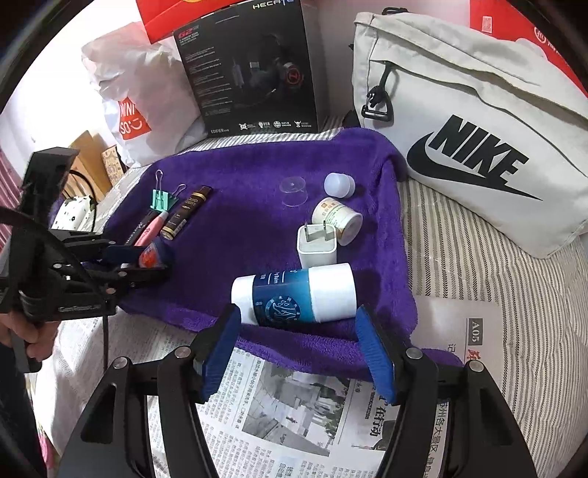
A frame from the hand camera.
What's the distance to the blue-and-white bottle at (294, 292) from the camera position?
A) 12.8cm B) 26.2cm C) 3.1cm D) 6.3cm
A)
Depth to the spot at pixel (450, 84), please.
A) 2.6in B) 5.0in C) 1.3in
B)
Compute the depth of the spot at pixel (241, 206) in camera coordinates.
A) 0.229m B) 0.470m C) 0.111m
A)
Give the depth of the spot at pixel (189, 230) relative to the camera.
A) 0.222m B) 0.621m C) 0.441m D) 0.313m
A)
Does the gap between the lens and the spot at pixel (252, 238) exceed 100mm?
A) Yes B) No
A)
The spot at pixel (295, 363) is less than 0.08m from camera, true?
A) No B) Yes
A)
